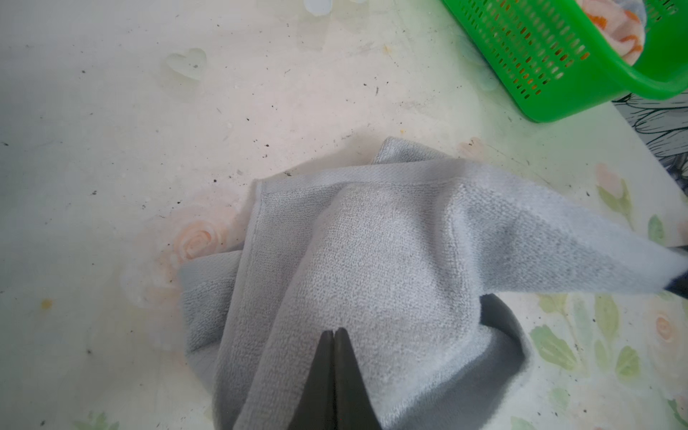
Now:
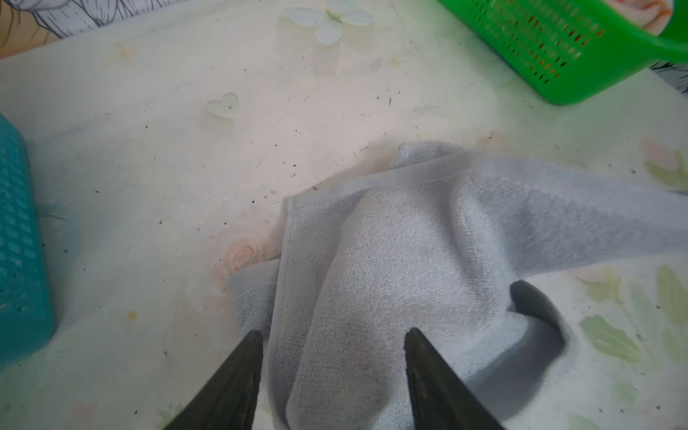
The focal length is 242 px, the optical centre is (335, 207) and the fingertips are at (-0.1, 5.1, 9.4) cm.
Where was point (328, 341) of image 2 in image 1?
[289, 358]
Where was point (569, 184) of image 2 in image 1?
[558, 211]
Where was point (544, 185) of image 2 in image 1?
[535, 207]
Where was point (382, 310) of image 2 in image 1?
[353, 323]
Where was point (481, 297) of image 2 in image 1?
[455, 313]
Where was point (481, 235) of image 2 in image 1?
[464, 248]
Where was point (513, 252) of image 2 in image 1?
[485, 267]
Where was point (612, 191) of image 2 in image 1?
[594, 225]
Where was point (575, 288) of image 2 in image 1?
[529, 300]
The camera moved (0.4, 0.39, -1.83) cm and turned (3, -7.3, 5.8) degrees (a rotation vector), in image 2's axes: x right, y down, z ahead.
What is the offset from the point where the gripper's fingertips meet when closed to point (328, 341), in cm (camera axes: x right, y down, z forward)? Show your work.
Same point in image 1: (289, 358)
Lens distortion: small
With the camera's turn undone = (289, 358) rotated by (-3, 7.3, -5.8) degrees = (336, 377)
Parallax in y = 377 − 341 = 36 px
Pixels from centre = 377 − 207 = 170 px
Depth = (focal length × move down − pixels from centre × move ahead) ÷ parallax = (242 × 0.39 − 170 × (-1.83)) ÷ 36 = (94.38 − (-311.1)) ÷ 36 = 405.48 ÷ 36 = 11.3 cm
Right of the camera ≈ -0.3 cm
Down from the camera ≈ 5.9 cm
From the fingertips = (right, down, depth) − fingertips = (-0.3, 5.9, 11.3) − (-0.1, 5.1, 9.4) = (-0.2, 0.8, 1.9) cm
Is that point where the fingertips would close? maybe
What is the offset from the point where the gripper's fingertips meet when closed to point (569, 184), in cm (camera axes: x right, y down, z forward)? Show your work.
Same point in image 1: (558, 211)
Lens distortion: small
With the camera's turn undone = (558, 211) rotated by (-3, 7.3, -5.8) degrees = (623, 198)
Parallax in x = 623 − 569 = 54 px
Pixels from centre = 623 − 335 = 288 px
Depth = (focal length × move right − pixels from centre × move ahead) ÷ parallax = (242 × 0.4 − 288 × (-1.83)) ÷ 54 = (96.8 − (-527.04)) ÷ 54 = 623.84 ÷ 54 = 11.6 cm
Right of the camera = (x − centre x) × depth ÷ focal length = (569 − 335) × 11.6 ÷ 242 = 11.2 cm
Down from the camera = (y − centre y) × depth ÷ focal length = (184 − 207) × 11.6 ÷ 242 = -1.1 cm
From the fingertips = (right, down, depth) − fingertips = (11.2, -1.1, 11.6) − (-0.1, 5.1, 9.4) = (11.3, -6.2, 2.2) cm
Is that point where the fingertips would close? no
